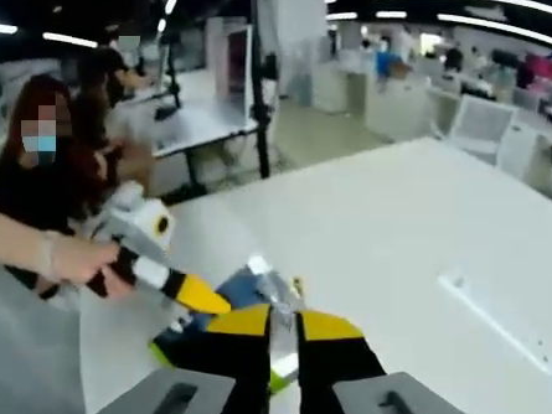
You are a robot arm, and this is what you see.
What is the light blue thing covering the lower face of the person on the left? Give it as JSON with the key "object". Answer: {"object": "face mask"}
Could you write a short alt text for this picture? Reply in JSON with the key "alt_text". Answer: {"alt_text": "Wrist-camera view of grippers with yellow tips working over a white table in a busy open-plan office"}
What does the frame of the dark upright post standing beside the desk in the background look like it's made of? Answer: Probably metal
From the camera's point of view, which is nearer: the spot at pixel (316,20) or the table @ (407,237)? Answer: The table @ (407,237), it seems.
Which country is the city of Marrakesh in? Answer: Morocco
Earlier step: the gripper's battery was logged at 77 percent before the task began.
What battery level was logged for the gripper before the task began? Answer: The gripper's battery was logged at 77 percent.
